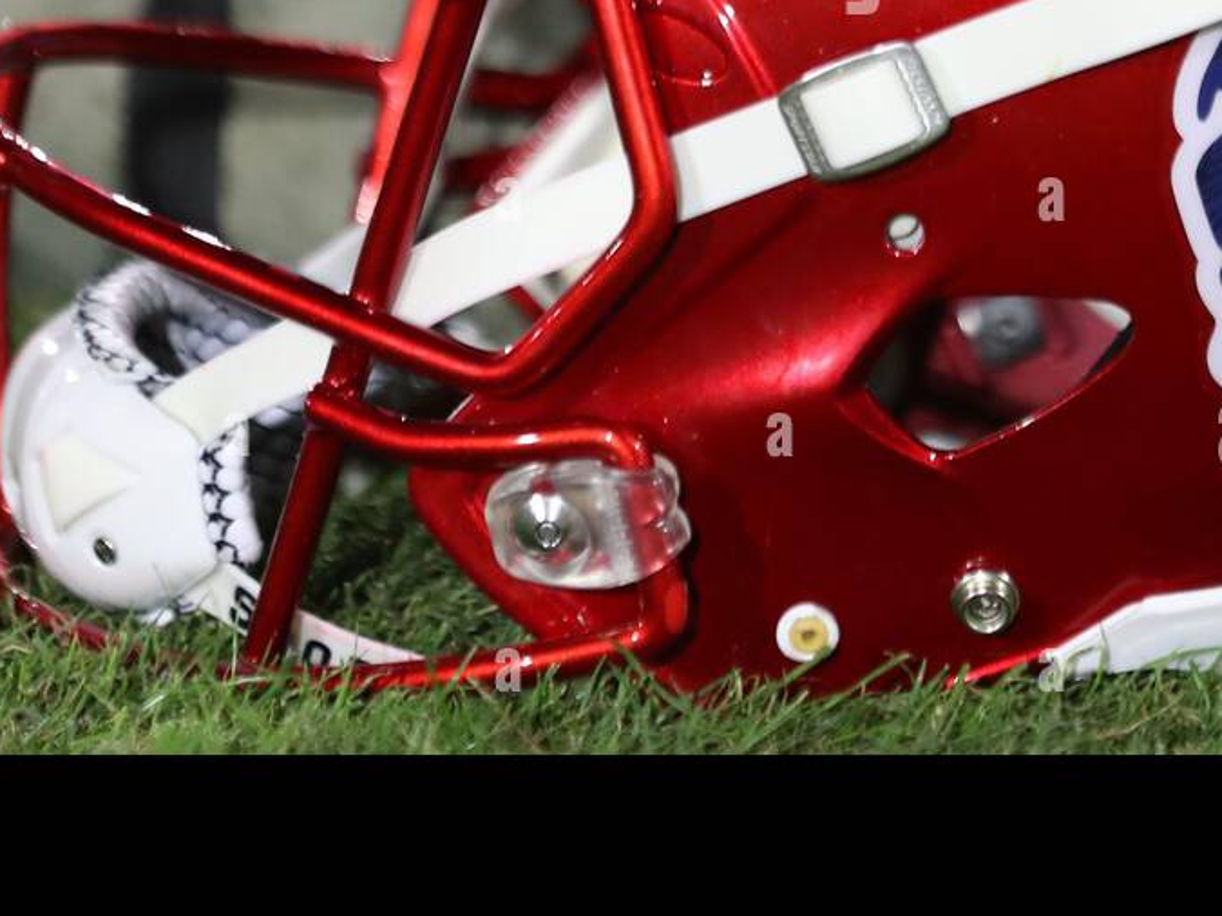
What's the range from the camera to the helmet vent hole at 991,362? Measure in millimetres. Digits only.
830
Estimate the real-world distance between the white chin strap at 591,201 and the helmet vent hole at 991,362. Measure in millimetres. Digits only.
138
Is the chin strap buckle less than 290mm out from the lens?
No.
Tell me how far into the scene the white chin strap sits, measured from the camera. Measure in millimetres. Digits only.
727
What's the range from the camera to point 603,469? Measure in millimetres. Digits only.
722
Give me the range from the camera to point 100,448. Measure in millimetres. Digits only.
762
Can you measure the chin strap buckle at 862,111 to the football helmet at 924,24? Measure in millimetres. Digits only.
20
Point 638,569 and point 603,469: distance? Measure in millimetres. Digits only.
21
